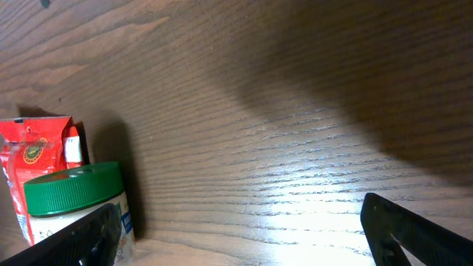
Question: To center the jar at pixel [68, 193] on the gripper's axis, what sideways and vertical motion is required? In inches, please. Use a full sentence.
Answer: In the gripper's frame, pointing the fingers straight at the jar at pixel [68, 193] calls for a shift of 4.6 in to the left and 1.5 in down.

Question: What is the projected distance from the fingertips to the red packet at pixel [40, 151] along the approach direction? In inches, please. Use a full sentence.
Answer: The approach depth from the fingertips to the red packet at pixel [40, 151] is about 5.1 in.

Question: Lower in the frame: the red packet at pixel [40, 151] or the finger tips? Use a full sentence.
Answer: The finger tips are lower in the frame.

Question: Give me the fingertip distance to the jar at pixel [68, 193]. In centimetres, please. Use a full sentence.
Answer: The gap between the jaw tips and the jar at pixel [68, 193] is about 13.7 cm.

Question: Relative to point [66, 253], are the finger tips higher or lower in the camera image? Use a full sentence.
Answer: The finger tips are higher in the camera image.

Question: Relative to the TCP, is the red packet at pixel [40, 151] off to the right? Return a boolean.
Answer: False

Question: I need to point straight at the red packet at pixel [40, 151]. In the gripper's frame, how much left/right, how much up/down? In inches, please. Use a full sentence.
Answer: The sideways and vertical offset from the gripper's axis to the red packet at pixel [40, 151] is 7.5 in to the left and 1.7 in down.

